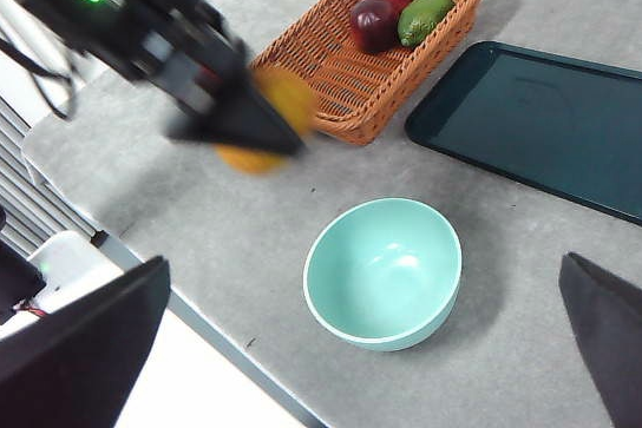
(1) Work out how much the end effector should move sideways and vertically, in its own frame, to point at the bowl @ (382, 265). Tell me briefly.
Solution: Shift 0.6 inches to the right and 7.3 inches down.
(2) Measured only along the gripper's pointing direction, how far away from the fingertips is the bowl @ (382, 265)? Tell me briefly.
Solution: The bowl @ (382, 265): 10.8 inches.
